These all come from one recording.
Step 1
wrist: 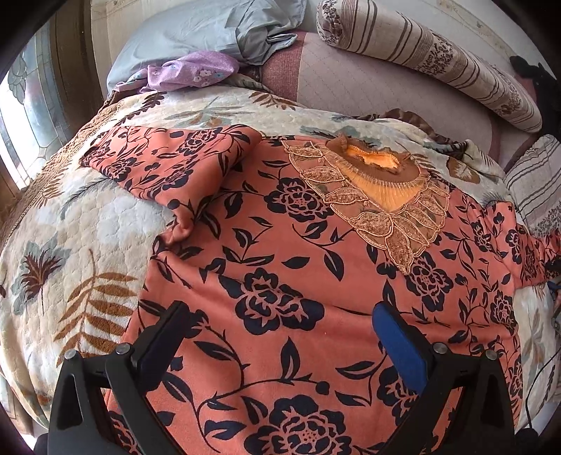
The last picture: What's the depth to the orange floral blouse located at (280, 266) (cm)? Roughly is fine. 19
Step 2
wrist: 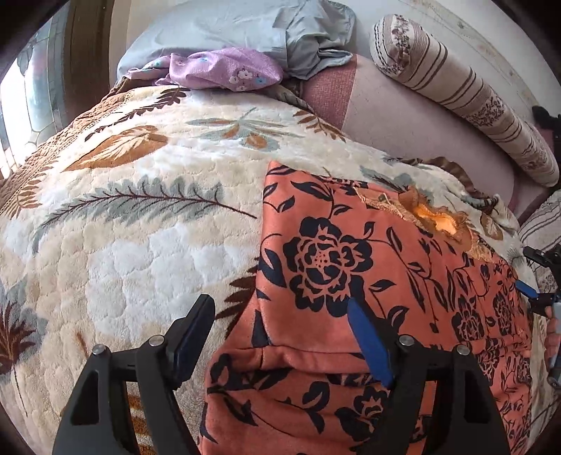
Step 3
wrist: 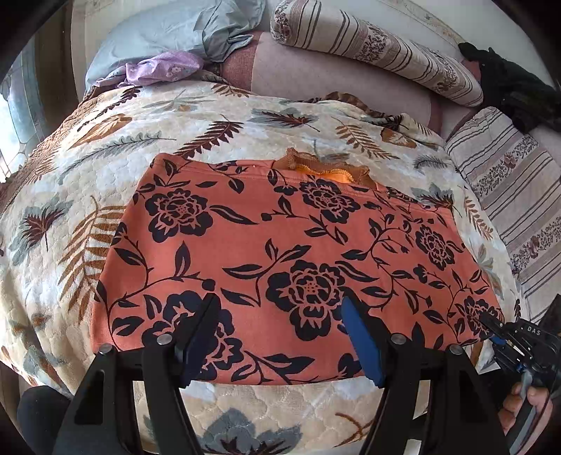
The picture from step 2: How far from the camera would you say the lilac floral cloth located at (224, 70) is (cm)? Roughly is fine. 28
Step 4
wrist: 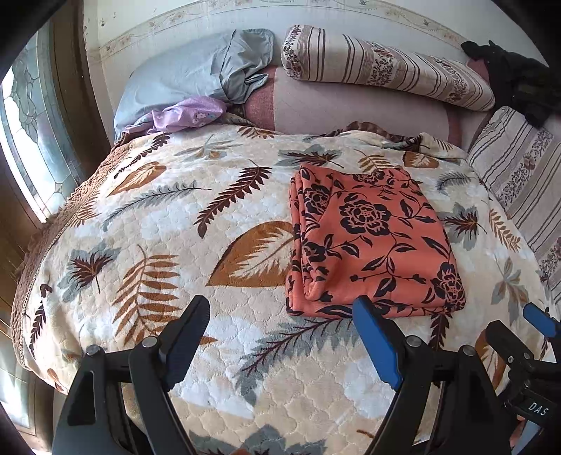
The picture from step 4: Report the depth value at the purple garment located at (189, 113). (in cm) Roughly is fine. 50
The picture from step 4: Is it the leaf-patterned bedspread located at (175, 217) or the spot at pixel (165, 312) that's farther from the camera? leaf-patterned bedspread located at (175, 217)
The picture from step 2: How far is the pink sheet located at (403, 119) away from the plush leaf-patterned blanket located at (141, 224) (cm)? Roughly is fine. 50
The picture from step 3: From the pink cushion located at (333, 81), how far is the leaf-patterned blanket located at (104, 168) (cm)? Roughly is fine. 61
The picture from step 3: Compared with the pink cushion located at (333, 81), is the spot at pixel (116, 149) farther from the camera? No
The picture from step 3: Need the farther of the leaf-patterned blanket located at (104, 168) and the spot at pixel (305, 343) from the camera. leaf-patterned blanket located at (104, 168)
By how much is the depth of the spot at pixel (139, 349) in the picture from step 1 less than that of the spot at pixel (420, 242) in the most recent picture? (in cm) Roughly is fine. 18
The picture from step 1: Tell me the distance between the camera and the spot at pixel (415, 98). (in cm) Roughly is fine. 37
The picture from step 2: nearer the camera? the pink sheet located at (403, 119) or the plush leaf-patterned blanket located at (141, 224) plush leaf-patterned blanket
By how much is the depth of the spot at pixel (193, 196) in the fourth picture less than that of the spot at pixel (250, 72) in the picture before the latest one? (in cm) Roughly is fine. 9
